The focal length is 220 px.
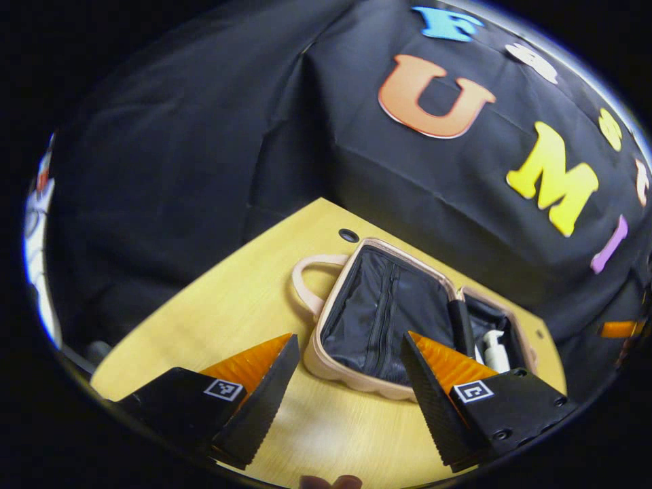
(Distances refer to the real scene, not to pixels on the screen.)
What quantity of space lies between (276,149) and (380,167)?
0.302m

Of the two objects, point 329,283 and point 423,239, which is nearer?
point 329,283

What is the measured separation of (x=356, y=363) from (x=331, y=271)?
0.615 feet

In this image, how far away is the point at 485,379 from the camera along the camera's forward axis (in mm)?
55

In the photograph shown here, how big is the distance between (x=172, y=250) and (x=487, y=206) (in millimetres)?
951

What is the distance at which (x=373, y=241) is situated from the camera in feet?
1.277

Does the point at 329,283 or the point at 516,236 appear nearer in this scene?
the point at 329,283

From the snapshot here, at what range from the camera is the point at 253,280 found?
10.44 inches

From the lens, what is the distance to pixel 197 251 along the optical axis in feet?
2.045

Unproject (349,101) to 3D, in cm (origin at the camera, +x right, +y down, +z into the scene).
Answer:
(4.5, -43.4, 45.4)

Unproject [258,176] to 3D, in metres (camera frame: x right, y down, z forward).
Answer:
(-0.208, -0.228, 0.598)

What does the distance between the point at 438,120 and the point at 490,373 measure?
0.591m

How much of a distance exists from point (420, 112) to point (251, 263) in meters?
0.549

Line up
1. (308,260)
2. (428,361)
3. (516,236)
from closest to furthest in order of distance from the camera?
(428,361) → (308,260) → (516,236)

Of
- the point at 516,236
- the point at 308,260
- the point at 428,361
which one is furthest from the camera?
the point at 516,236

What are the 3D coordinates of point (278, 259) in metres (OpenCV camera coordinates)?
(-0.073, 0.025, 0.318)

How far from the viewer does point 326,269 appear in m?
0.340

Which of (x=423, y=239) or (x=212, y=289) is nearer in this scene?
(x=212, y=289)

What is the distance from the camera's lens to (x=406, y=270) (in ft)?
1.230

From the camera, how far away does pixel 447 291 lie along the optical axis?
0.357 metres

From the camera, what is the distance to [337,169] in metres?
0.560

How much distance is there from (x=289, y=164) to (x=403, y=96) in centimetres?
38.5

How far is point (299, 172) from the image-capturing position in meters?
0.599
